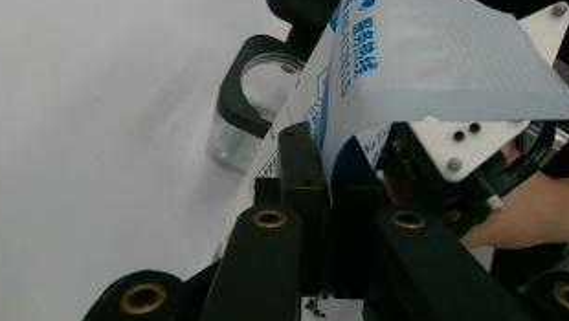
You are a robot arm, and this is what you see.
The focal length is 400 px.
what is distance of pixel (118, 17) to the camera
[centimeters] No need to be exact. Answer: About 35 cm from the camera.
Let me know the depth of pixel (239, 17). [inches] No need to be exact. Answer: Depth: 15 in.
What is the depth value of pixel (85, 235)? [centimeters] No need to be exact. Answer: It's 27 cm away.
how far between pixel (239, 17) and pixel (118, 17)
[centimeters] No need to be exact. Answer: My estimate is 11 cm.
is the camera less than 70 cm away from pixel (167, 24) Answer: yes
